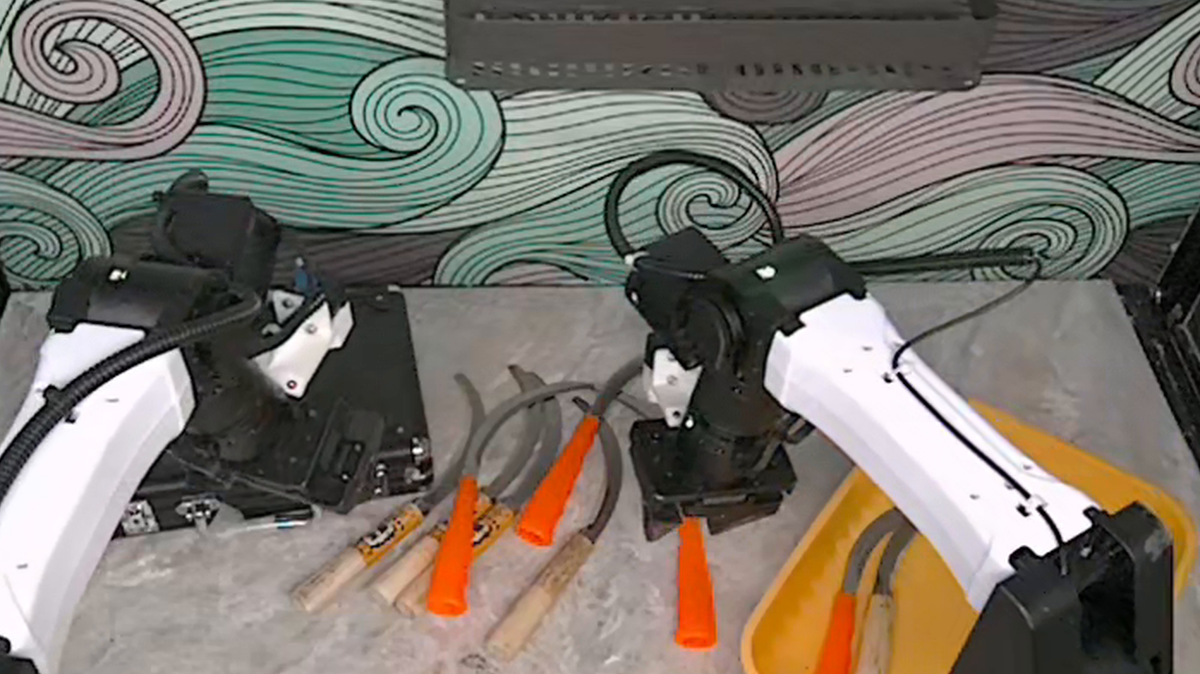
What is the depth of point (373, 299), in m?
1.148
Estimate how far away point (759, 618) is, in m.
0.923
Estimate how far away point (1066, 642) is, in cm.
55.6
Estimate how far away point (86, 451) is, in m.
0.545
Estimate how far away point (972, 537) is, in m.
0.587
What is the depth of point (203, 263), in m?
0.683
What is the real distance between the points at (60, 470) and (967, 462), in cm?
41.9
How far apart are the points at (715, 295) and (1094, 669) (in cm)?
26.9
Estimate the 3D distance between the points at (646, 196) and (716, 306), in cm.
53.6
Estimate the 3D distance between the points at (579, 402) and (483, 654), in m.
0.276
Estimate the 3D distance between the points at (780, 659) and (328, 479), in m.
0.405
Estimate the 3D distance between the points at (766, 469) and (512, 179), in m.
0.501
